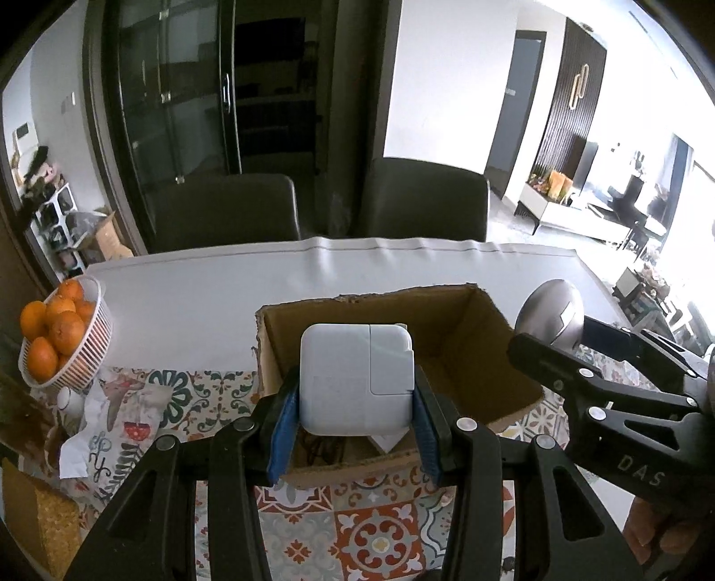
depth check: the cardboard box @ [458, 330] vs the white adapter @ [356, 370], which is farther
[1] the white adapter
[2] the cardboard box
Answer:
2
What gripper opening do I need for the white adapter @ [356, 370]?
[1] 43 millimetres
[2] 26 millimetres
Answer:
1
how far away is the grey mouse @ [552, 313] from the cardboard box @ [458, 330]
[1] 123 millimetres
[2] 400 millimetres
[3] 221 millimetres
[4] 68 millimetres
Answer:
3
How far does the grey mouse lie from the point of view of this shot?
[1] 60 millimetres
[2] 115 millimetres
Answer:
2
